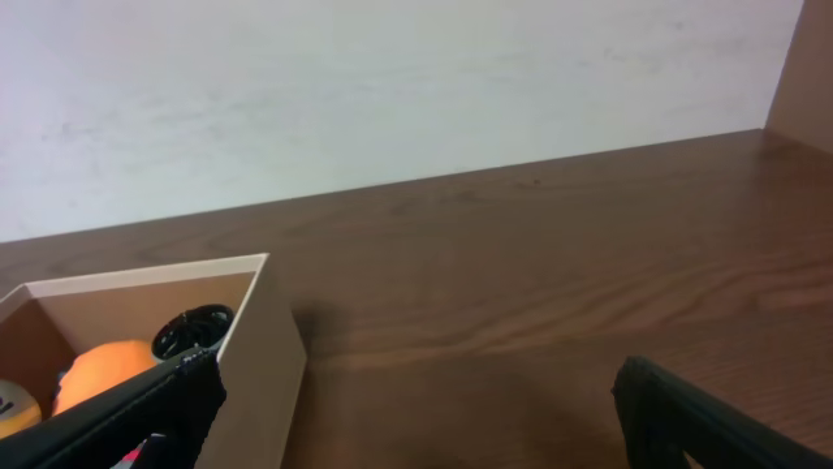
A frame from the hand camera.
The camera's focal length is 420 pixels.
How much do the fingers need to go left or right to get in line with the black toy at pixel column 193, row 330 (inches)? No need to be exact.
5 to the left
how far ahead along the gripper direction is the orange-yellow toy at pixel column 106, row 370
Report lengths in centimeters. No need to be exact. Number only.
13
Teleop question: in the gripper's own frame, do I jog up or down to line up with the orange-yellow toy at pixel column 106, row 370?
down
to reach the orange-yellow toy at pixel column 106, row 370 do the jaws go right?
No.
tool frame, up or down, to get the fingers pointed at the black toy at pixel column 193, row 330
down
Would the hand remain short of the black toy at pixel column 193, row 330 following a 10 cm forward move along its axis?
Yes.
